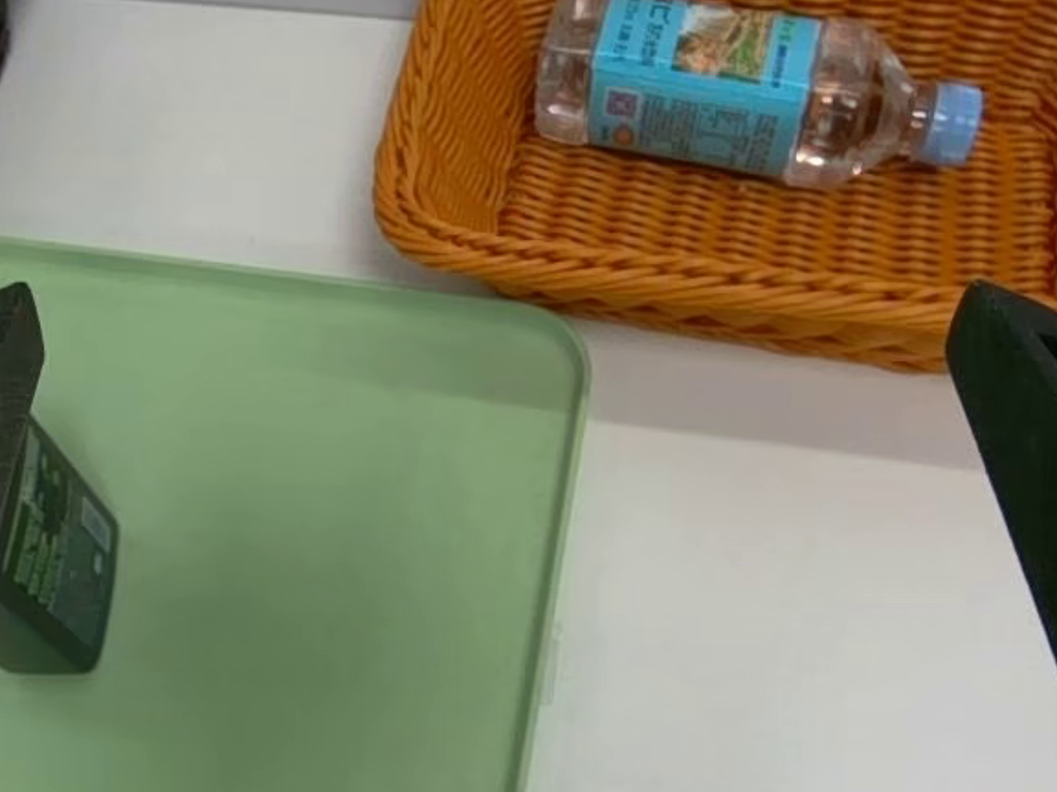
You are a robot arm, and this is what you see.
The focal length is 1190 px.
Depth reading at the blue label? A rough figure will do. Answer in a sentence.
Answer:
The camera depth at the blue label is 47cm.
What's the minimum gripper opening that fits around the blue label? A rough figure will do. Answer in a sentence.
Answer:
The true width of the blue label is 8cm.
